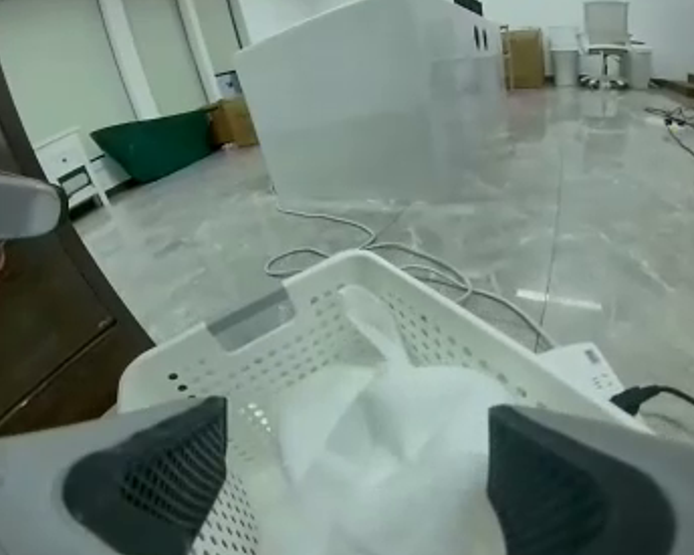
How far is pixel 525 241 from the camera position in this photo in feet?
1.92

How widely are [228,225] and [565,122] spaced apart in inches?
70.60

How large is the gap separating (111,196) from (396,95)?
11.346 feet

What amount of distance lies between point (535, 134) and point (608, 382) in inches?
54.85

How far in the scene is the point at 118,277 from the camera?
93.7cm

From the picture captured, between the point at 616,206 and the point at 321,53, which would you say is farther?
the point at 321,53

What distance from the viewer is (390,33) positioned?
615 mm

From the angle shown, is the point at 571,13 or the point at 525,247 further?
the point at 571,13

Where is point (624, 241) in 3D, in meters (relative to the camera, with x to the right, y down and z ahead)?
(0.565, -0.065, 0.497)

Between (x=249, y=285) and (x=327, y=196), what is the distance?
0.49 m

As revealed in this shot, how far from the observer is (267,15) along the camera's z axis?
3.73m

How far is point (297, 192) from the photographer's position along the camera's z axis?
111.9 centimetres

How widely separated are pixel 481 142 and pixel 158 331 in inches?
50.50

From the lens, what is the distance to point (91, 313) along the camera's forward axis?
30.9cm

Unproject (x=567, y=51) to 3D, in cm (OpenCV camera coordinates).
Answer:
(247.2, -247.4, 245.1)

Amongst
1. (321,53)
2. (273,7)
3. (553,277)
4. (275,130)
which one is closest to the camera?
(553,277)

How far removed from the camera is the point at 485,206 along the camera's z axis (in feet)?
2.45

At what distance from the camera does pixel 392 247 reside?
0.69 meters

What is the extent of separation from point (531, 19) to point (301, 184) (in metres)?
4.21

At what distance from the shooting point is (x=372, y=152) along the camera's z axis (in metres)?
0.86

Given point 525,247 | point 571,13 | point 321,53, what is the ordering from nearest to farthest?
1. point 525,247
2. point 321,53
3. point 571,13

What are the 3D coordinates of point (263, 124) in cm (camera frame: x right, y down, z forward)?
(-30.9, -55.8, 102.4)

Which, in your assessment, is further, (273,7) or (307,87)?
(273,7)
